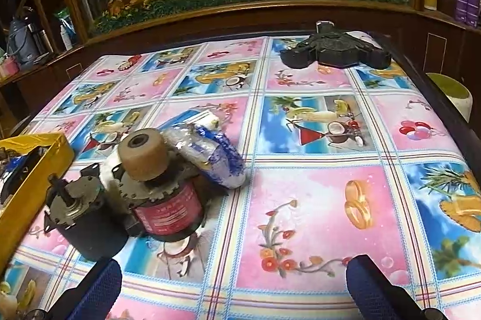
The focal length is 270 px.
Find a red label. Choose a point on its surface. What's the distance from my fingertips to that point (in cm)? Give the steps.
Where the fingertips would meet: at (237, 255), depth ≈ 12.9 cm
Red label: at (165, 219), depth ≈ 17.6 cm
Ahead = object depth − fingertip depth = 17.6 − 12.9 = 4.7 cm
Right of the fingertips ≈ -4.7 cm
Down from the fingertips ≈ -1.1 cm
Straight-line distance = √(ahead² + right² + down²) = √(4.7² + (-4.7)² + (-1.1)²) = 6.7 cm
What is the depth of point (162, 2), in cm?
112.1
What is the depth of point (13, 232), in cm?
20.7
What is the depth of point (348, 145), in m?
0.235
